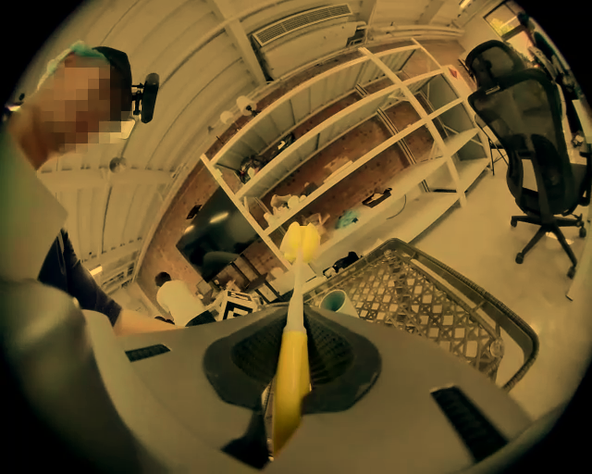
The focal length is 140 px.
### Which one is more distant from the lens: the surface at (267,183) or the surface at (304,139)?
My answer is the surface at (267,183).

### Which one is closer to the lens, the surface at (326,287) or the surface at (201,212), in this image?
That would be the surface at (326,287).

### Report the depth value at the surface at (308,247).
Close to 16.9 centimetres.

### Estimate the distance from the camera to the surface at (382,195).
113.0 centimetres.

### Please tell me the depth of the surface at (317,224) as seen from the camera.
The depth is 129.2 centimetres.

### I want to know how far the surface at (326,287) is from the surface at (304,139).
approx 106.2 centimetres

